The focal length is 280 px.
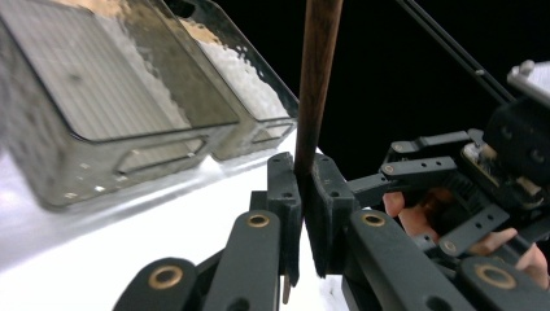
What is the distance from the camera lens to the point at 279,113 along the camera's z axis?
0.451 meters

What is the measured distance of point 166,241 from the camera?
23.1 centimetres

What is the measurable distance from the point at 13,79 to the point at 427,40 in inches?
44.40

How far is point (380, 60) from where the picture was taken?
3.467 ft

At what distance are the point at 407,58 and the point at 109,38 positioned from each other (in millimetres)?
986

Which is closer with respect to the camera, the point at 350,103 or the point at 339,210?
the point at 339,210

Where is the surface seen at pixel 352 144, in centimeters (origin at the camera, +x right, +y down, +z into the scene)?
(32.1, -4.8, 117.1)

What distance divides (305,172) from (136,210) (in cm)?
19.1

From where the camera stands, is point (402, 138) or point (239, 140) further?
point (402, 138)

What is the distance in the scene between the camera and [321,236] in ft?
0.261

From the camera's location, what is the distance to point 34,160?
0.582 ft

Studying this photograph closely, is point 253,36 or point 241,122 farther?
point 253,36

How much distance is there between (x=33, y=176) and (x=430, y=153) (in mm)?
267

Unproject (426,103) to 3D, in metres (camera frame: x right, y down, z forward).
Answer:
(0.554, -0.194, 1.026)

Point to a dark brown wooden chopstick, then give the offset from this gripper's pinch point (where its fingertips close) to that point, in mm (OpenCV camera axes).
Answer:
[318,78], offset (1, -26, -46)

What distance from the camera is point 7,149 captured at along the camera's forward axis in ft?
0.634

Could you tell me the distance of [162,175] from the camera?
26.3 cm

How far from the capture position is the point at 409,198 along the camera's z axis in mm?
211
